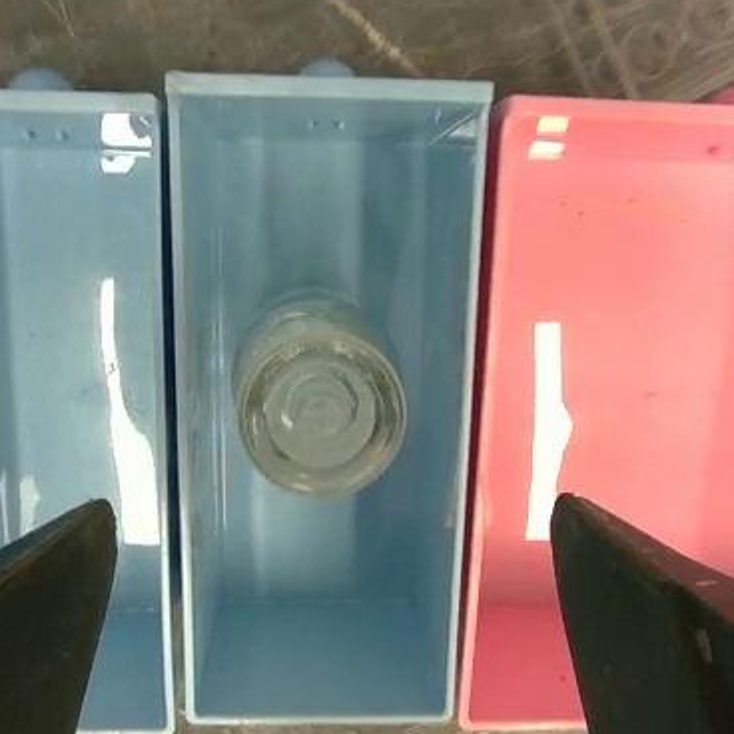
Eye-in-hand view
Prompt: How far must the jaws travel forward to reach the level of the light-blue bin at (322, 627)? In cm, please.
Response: 3.4 cm

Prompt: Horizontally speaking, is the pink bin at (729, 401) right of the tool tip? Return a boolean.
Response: true

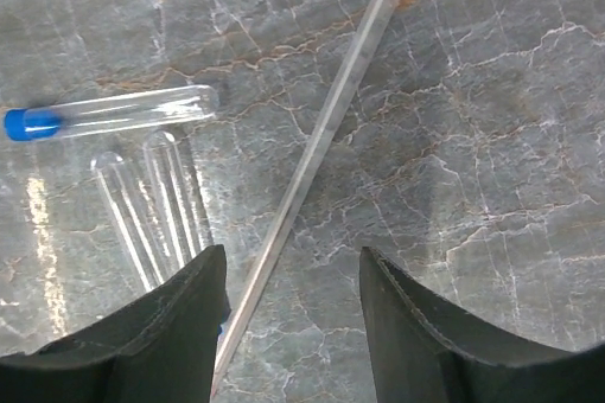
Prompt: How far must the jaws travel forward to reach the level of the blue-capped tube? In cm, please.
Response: 6.0 cm

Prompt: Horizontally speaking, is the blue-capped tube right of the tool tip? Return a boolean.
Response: false

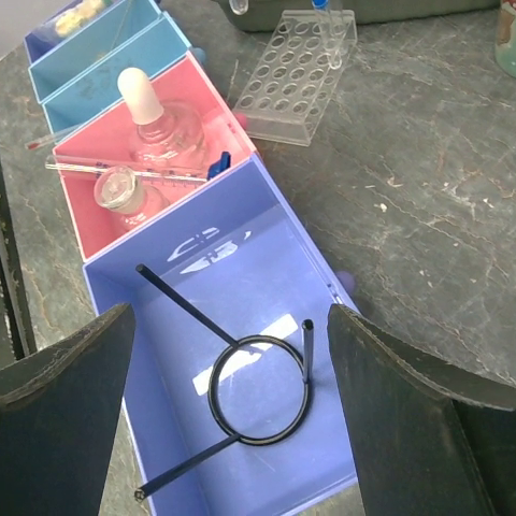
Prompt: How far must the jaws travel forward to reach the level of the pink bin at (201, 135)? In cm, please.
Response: 26.8 cm

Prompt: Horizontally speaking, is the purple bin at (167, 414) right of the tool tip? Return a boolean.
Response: false

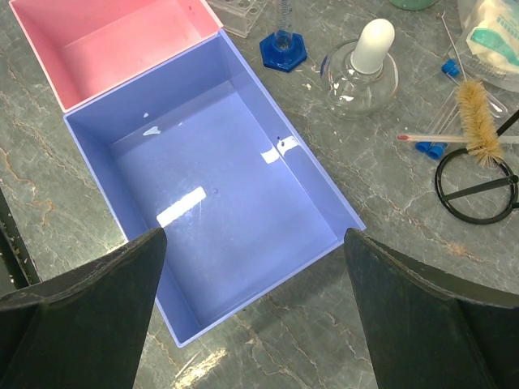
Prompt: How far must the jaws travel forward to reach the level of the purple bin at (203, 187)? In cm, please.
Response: 14.1 cm

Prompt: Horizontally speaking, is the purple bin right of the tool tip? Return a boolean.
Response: false

